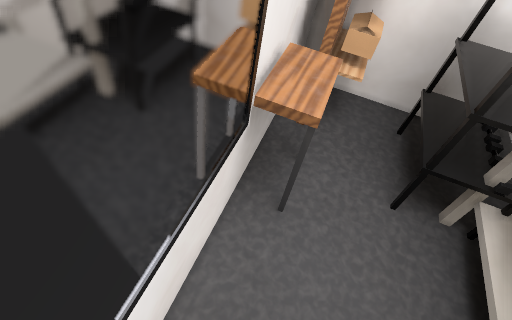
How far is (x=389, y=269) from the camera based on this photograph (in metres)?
1.52

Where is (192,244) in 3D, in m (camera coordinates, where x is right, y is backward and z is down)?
(-0.259, -1.239, 0.345)

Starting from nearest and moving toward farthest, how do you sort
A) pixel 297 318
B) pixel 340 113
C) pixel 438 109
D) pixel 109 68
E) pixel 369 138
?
pixel 109 68 → pixel 297 318 → pixel 438 109 → pixel 369 138 → pixel 340 113

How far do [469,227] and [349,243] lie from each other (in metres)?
0.77

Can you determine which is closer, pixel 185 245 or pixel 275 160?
pixel 185 245

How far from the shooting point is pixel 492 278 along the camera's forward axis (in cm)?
127.3

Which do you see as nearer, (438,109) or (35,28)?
(35,28)

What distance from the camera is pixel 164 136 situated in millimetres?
558

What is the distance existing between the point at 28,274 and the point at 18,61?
0.817 ft

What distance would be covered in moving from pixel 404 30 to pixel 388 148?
2.594ft

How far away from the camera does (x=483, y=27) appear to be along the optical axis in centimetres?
185.7

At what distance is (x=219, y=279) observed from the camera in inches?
53.91

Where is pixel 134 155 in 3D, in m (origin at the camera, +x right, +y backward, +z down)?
(-0.193, -0.483, -0.007)

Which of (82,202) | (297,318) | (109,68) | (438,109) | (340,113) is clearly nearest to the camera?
(109,68)

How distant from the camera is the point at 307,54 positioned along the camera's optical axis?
1.39 metres

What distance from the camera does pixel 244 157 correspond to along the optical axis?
1.64 m

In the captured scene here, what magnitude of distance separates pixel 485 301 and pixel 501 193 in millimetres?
533

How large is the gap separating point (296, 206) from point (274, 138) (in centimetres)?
52.5

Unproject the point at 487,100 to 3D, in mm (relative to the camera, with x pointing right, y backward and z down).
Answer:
(891, -1169, -229)

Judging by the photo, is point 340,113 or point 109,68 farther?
point 340,113

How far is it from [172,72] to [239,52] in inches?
13.09

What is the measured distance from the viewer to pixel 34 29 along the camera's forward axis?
0.26m

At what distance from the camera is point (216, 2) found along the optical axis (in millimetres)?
559
